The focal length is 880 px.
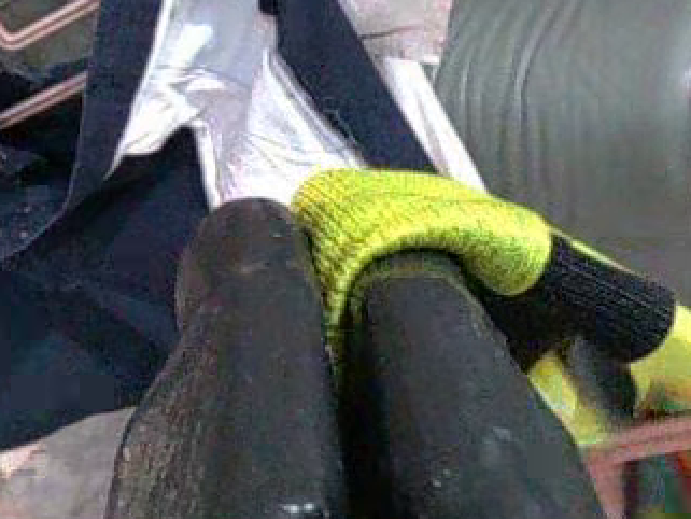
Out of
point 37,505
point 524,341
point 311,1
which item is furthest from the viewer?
point 37,505

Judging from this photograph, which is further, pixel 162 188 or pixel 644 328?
pixel 162 188

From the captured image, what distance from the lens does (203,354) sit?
0.067 meters

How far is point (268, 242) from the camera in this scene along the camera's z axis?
0.079 m

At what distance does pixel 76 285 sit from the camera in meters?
0.535

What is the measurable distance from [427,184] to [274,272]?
0.075 ft

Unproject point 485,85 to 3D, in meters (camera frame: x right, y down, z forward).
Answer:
(0.124, -0.158, 0.791)

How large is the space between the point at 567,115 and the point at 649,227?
12.7 centimetres

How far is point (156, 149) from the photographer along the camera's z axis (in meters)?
0.489

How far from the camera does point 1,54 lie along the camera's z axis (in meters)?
0.486

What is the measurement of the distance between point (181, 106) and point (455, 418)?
447mm

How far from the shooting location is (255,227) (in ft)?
0.268

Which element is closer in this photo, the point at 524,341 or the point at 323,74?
the point at 524,341

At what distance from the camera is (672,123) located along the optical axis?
723 mm

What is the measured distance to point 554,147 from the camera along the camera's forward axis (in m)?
0.770

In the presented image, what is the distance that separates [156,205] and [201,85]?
0.076m

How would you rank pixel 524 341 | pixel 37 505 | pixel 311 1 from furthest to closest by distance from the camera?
pixel 37 505 > pixel 311 1 > pixel 524 341

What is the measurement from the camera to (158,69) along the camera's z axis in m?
0.466

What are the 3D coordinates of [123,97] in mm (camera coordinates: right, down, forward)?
(-118, -86, 452)

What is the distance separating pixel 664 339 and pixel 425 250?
4.6 centimetres

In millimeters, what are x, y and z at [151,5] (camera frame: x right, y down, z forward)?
(-100, -132, 437)

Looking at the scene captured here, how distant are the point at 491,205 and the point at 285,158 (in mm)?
392
